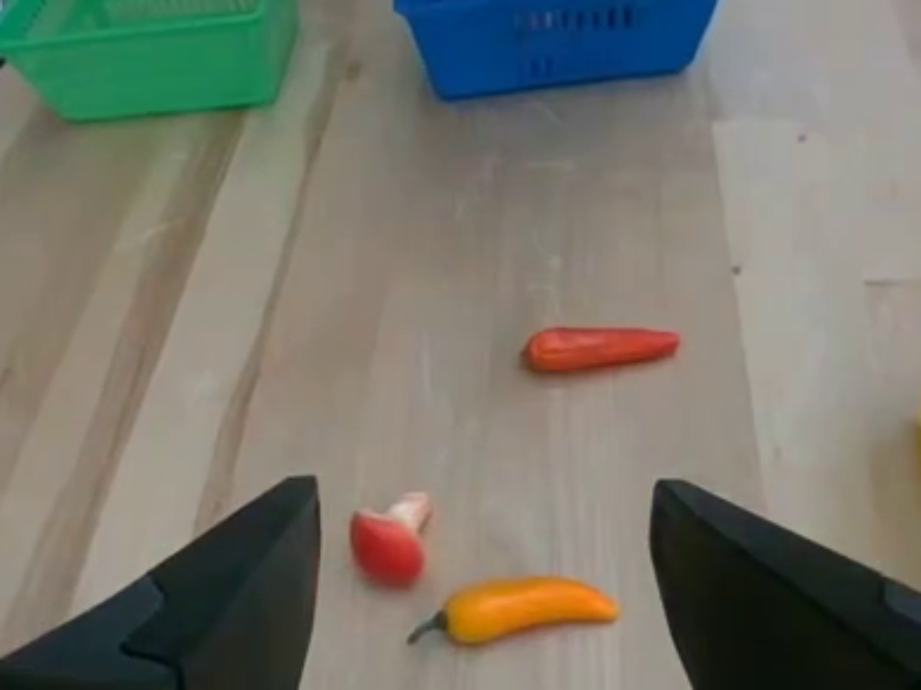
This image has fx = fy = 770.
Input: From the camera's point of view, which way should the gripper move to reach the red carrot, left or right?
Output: right
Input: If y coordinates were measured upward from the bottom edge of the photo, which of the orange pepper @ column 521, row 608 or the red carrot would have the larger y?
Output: the red carrot
